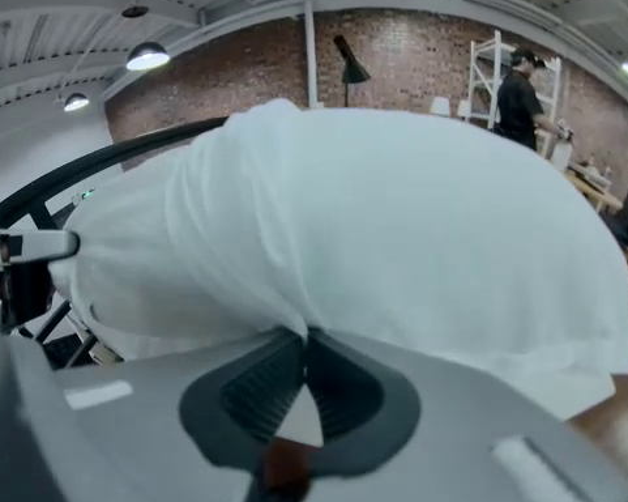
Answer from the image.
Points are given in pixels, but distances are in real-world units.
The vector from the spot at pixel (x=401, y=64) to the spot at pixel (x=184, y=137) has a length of 107.2in.
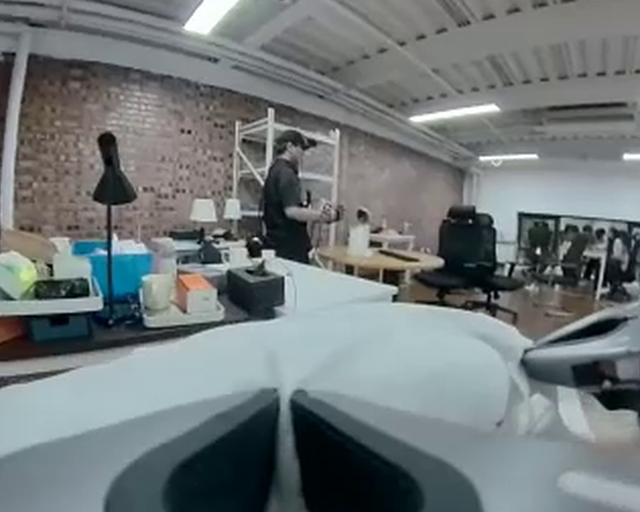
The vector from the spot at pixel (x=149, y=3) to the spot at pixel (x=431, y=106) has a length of 165.1in.
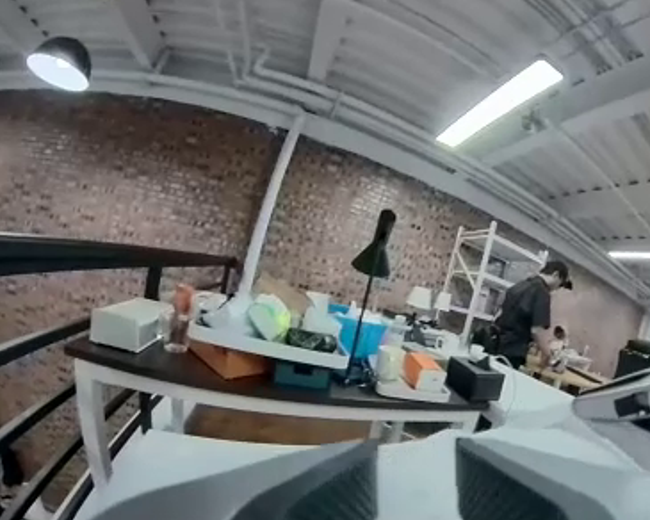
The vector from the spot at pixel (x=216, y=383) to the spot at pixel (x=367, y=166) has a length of 110.2in.
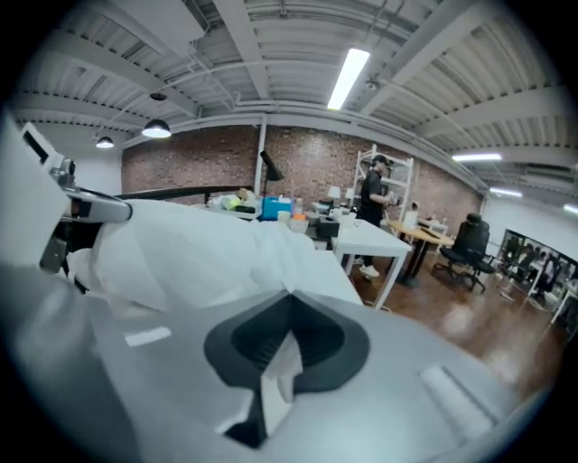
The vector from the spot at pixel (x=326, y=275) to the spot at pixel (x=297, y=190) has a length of 104.0in.
